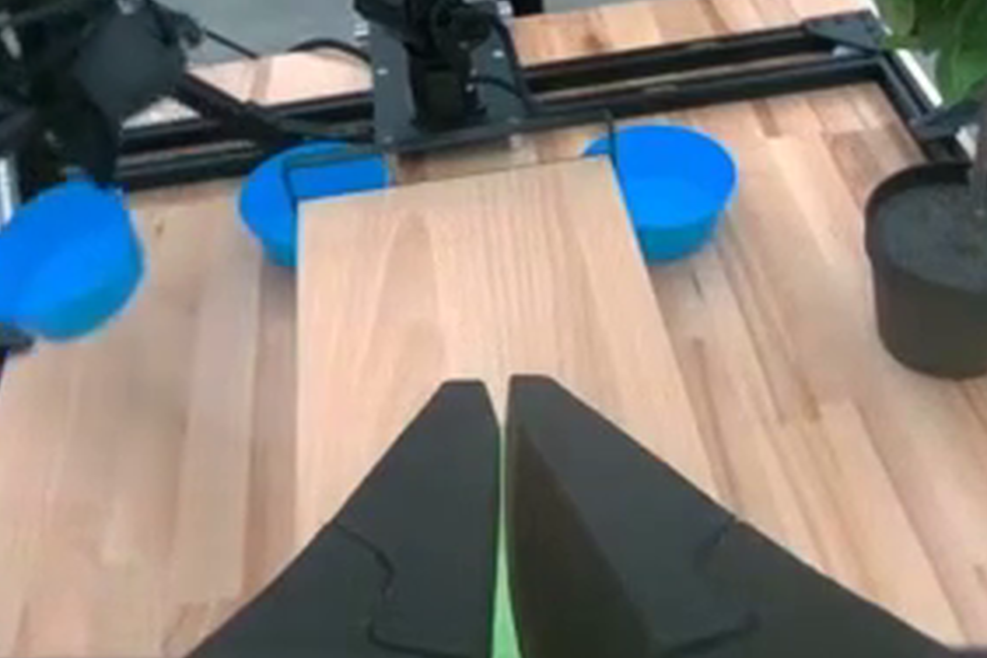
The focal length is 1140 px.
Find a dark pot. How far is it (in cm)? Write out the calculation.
Position in the image: (967, 274)
Edge pixels: (973, 208), (973, 376)
Apparent size = 376 - 208 = 168 px
Physical size ≈ 10.4 cm
Depth = focal length * physical size / apparent size = 1140 * 10.4 / 168 = 70.6 cm
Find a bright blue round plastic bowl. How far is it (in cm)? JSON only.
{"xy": [670, 166], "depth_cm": 85.4}
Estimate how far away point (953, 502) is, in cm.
65.7
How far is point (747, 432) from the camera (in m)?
0.71
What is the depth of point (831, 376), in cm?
73.7
